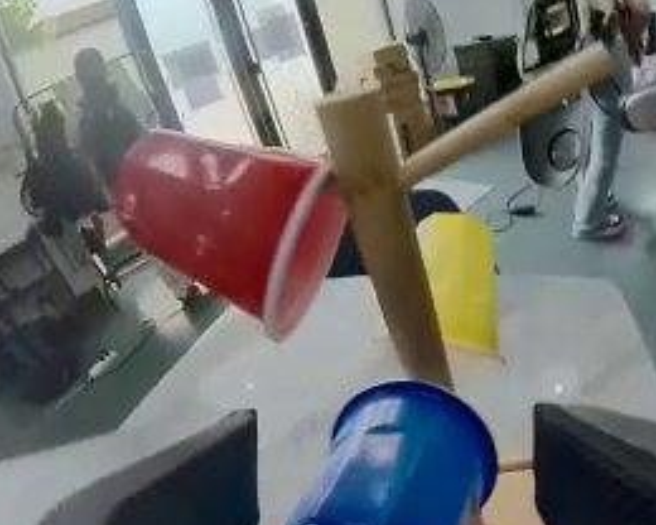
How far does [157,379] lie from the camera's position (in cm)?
183.6

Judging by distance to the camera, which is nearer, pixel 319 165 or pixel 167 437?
pixel 319 165

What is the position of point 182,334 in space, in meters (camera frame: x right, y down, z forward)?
(-0.807, 0.401, 2.112)

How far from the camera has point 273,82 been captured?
10.846ft

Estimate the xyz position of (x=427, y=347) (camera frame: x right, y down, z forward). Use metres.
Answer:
(0.038, 0.034, 0.145)

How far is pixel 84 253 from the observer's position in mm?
2499

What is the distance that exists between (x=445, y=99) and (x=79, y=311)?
3563mm

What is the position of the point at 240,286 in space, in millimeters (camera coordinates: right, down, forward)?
(-28, 8, 125)

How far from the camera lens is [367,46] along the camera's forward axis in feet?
11.978

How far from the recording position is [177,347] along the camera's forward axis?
2.018m

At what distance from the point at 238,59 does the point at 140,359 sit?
2.501m

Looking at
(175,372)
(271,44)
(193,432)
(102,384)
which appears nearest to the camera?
(193,432)

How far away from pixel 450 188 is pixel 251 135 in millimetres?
1868

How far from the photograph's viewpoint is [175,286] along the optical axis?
2.460m

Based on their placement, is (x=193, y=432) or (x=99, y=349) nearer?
(x=193, y=432)

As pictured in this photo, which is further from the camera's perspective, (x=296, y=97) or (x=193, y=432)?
(x=296, y=97)

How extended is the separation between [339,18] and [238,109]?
142.1 centimetres

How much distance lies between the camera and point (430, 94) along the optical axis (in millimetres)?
3467

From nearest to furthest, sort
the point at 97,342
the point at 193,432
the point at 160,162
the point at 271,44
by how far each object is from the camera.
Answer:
the point at 160,162
the point at 193,432
the point at 97,342
the point at 271,44

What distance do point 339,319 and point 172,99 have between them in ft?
9.932

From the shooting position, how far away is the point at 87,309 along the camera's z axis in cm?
268.8

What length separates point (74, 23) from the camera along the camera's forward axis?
7.700 ft

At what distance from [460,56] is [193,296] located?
11.506ft
